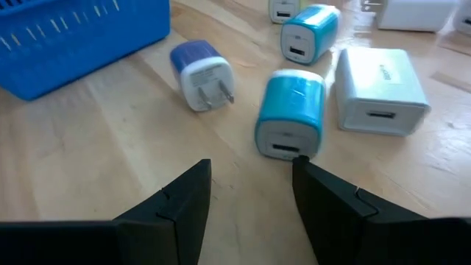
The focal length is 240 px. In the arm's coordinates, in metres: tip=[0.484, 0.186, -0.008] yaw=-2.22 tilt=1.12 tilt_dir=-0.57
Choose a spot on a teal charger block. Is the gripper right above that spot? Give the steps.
Teal charger block: at (290, 115)
Going straight down, the gripper lands at: (258, 179)
Error right in the picture ≈ 0.017 m
Error up in the picture ≈ 0.011 m
Picture right, in the arm's axes = (cos(yaw), sin(yaw)) = (cos(-2.22), sin(-2.22)) = (-0.605, -0.797)
Picture up, in the arm's axes = (-sin(yaw), cos(yaw)) = (0.797, -0.605)
Move = error right * picture right + error up * picture up = 0.017 * (-0.605, -0.797) + 0.011 * (0.797, -0.605) = (-0.002, -0.020) m
Goal = tip + move = (0.484, 0.186) + (-0.002, -0.020) = (0.482, 0.166) m
Length of the move = sqrt((-0.002)^2 + (-0.020)^2) = 0.02010 m
Lined up (within 0.02 m)? 0.02010 >= 0.02, so no
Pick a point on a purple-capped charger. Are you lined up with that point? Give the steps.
Purple-capped charger: at (202, 75)
Going straight down, the gripper lands at: (258, 179)
Error right in the picture ≈ -0.025 m
Error up in the picture ≈ 0.050 m
Picture right, in the arm's axes = (cos(yaw), sin(yaw)) = (cos(-2.22), sin(-2.22)) = (-0.605, -0.797)
Picture up, in the arm's axes = (-sin(yaw), cos(yaw)) = (0.797, -0.605)
Move = error right * picture right + error up * picture up = -0.025 * (-0.605, -0.797) + 0.050 * (0.797, -0.605) = (0.055, -0.010) m
Goal = tip + move = (0.484, 0.186) + (0.055, -0.010) = (0.539, 0.176) m
Length of the move = sqrt(0.055^2 + (-0.010)^2) = 0.056 m
Lined up (within 0.02 m)? 0.056 >= 0.02, so no
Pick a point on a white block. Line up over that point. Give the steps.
White block: at (380, 90)
Going straight down, the gripper lands at: (258, 179)
Error right in the picture ≈ 0.062 m
Error up in the picture ≈ 0.032 m
Picture right, in the arm's axes = (cos(yaw), sin(yaw)) = (cos(-2.22), sin(-2.22)) = (-0.605, -0.797)
Picture up, in the arm's axes = (-sin(yaw), cos(yaw)) = (0.797, -0.605)
Move = error right * picture right + error up * picture up = 0.062 * (-0.605, -0.797) + 0.032 * (0.797, -0.605) = (-0.012, -0.069) m
Goal = tip + move = (0.484, 0.186) + (-0.012, -0.069) = (0.472, 0.117) m
Length of the move = sqrt((-0.012)^2 + (-0.069)^2) = 0.070 m
Lined up already (within 0.02 m)? 0.070 >= 0.02, so no
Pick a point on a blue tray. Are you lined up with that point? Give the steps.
Blue tray: at (81, 33)
Going straight down, the gripper lands at: (258, 179)
Error right in the picture ≈ -0.111 m
Error up in the picture ≈ 0.099 m
Picture right, in the arm's axes = (cos(yaw), sin(yaw)) = (cos(-2.22), sin(-2.22)) = (-0.605, -0.797)
Picture up, in the arm's axes = (-sin(yaw), cos(yaw)) = (0.797, -0.605)
Move = error right * picture right + error up * picture up = -0.111 * (-0.605, -0.797) + 0.099 * (0.797, -0.605) = (0.146, 0.029) m
Goal = tip + move = (0.484, 0.186) + (0.146, 0.029) = (0.630, 0.215) m
Length of the move = sqrt(0.146^2 + 0.029^2) = 0.149 m
Lined up (within 0.02 m)? 0.149 >= 0.02, so no
